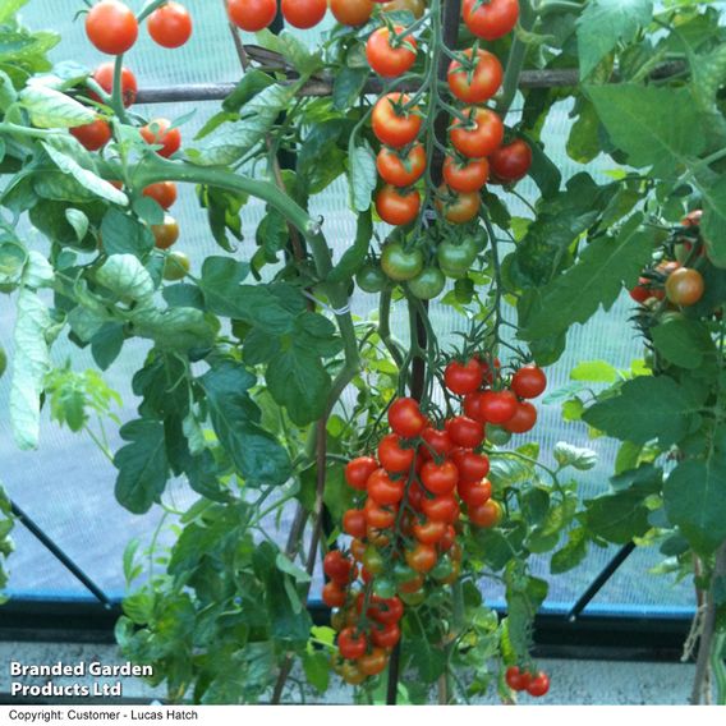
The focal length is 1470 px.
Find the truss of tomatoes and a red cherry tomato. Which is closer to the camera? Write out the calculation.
Truss of tomatoes: at (417, 510), depth ≈ 108.0 cm
Red cherry tomato: at (476, 77), depth ≈ 86.0 cm
Comparison: 86.0 < 108.0
Closer: red cherry tomato
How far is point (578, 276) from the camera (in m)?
0.891
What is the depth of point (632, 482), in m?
1.189
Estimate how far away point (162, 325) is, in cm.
86.2
